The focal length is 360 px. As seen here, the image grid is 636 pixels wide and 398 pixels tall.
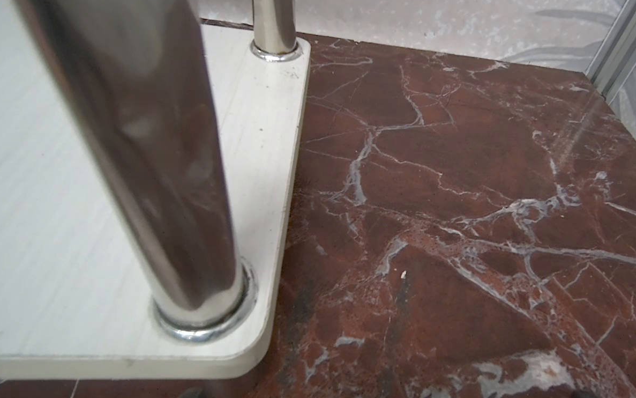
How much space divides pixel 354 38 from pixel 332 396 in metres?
0.377

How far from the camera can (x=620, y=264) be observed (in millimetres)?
212

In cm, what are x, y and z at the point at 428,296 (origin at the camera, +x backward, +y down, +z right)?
(-19.7, 5.2, 6.3)

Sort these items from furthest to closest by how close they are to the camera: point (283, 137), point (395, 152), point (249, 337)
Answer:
point (395, 152) > point (283, 137) > point (249, 337)

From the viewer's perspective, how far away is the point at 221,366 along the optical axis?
0.119 meters

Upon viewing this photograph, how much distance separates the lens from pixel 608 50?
388 millimetres

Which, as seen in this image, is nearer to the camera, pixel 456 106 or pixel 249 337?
pixel 249 337

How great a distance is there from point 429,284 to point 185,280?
140 millimetres

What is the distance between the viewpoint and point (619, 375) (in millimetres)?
167

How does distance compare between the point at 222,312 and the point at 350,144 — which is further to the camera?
the point at 350,144

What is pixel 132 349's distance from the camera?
119 mm

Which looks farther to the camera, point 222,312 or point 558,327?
point 558,327

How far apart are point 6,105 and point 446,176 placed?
9.55 inches

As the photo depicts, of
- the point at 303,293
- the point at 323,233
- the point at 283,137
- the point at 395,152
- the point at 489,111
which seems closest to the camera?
the point at 283,137

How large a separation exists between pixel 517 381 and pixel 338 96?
244 mm

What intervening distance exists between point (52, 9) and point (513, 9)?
45.8 cm

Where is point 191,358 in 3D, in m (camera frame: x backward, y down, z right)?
(-0.118, 0.045, -0.036)

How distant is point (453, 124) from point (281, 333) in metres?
0.220

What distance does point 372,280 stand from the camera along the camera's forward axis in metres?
0.204

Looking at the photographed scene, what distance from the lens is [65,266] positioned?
0.442ft

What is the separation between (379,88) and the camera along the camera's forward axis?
1.108ft

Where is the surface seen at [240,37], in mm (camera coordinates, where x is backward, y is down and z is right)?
(-241, -95, -46)

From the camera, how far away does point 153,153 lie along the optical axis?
80mm
